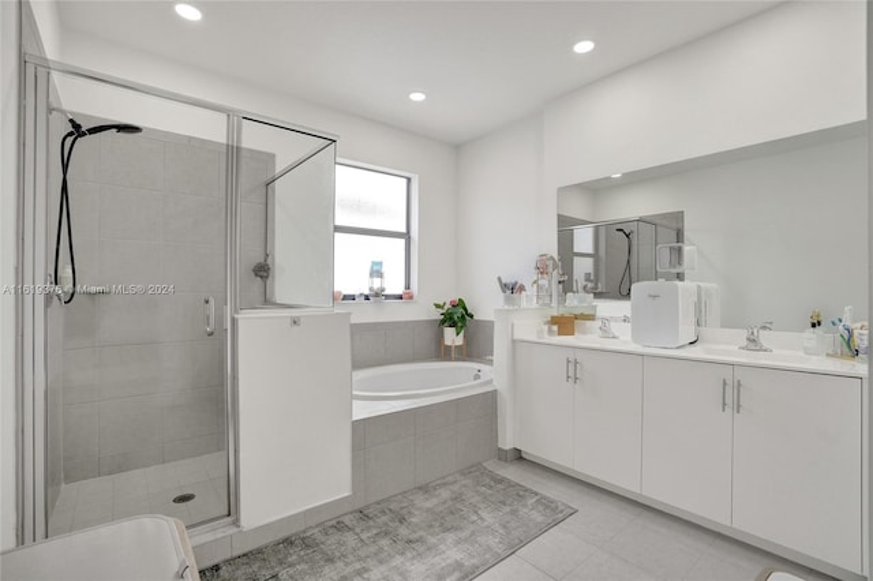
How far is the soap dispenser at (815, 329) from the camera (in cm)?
208.0
